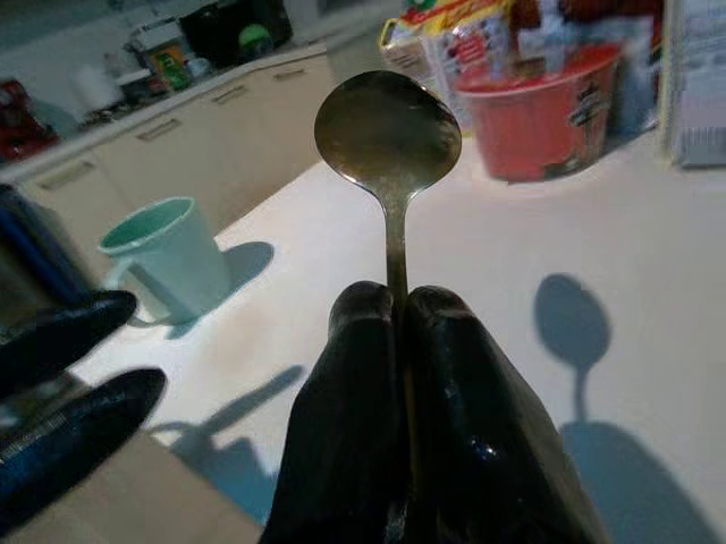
Input: Guess how far pixel [65, 358] is from the lens. Measure in centimetres. No need to be exact.
Output: 19 centimetres.
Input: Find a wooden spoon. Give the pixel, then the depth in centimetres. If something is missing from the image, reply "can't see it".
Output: can't see it
Input: From where this photo was taken, how far away is pixel [286, 264], in centimetres? No need to be exact.
Output: 40 centimetres.
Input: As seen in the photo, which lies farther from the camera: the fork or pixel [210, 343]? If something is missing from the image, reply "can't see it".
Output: can't see it
Input: Has the spoon got more than 6 centimetres of space between it and the camera? Return a boolean. If something is missing from the image, reply "can't see it".
Output: True.
